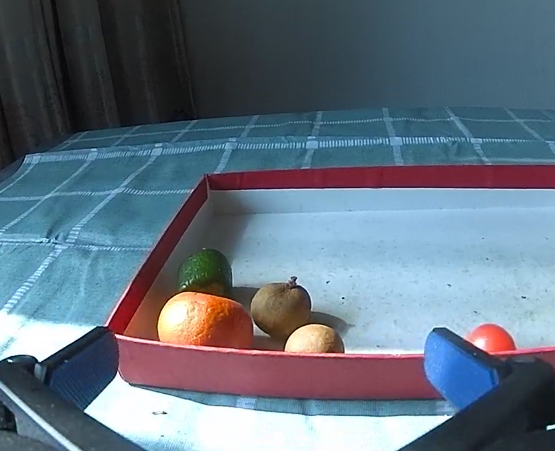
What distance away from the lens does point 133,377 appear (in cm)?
20.9

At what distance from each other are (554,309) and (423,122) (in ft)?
1.20

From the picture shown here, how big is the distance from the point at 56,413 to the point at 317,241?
24.9cm

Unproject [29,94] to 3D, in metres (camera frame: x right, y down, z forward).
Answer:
(-0.476, -0.251, 0.782)

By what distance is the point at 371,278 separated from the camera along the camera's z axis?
27.4 cm

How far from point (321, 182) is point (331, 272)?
3.49 inches

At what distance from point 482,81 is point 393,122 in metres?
0.63

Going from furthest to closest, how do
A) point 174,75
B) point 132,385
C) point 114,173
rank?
1. point 174,75
2. point 114,173
3. point 132,385

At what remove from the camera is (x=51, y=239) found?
1.168 feet

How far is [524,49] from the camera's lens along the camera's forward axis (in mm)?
945

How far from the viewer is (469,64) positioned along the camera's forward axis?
102.0cm

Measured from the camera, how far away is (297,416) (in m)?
0.19

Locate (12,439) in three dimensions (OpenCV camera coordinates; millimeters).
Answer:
(-43, 35, 61)

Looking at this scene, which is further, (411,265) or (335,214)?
(335,214)

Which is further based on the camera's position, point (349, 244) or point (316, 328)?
point (349, 244)

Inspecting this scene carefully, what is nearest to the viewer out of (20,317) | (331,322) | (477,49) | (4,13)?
(331,322)

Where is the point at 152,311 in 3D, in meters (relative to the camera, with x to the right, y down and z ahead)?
(-0.069, 0.048, 0.250)

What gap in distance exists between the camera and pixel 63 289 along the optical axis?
0.29 meters

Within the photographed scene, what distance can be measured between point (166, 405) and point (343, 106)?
109.5cm

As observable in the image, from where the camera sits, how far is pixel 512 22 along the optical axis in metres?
0.93

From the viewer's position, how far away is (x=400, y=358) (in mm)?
172

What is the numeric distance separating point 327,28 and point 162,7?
0.47 m

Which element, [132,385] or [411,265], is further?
[411,265]
